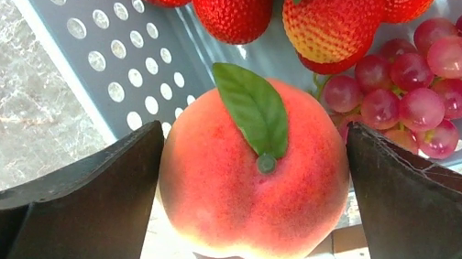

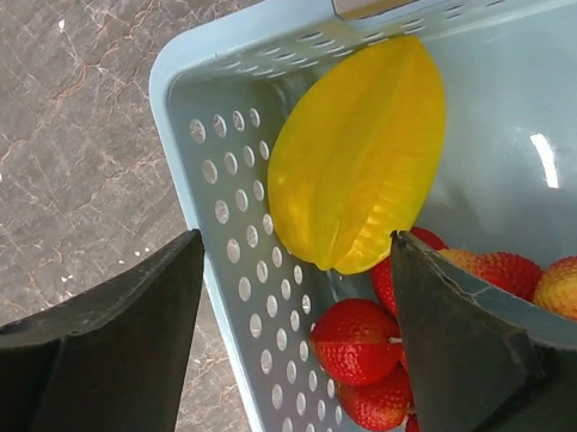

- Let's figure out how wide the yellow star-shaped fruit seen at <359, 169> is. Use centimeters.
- 6 centimetres
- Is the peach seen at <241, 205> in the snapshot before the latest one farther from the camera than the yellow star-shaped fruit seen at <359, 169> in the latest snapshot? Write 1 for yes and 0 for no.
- 0
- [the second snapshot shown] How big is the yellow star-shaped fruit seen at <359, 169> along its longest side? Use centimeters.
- 9 centimetres
